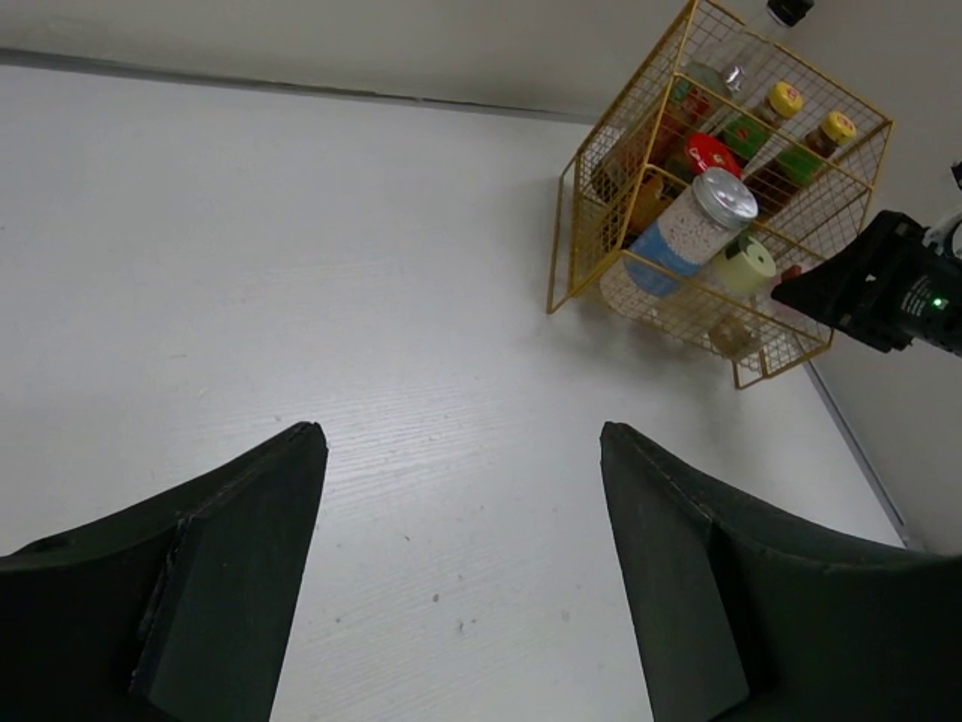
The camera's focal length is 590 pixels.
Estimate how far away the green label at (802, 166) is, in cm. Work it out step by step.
Real span ≈ 3.6 cm
Endpoints: (785, 152), (813, 175)
Apparent span = √((813 - 785)² + (175 - 152)²) = 36 px
Distance from the camera = focal length · real span / apparent span = 590 · 3.6 / 36 = 59.0 cm
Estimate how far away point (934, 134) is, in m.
0.665
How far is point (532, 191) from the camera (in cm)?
66.6
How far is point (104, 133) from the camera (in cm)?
46.8
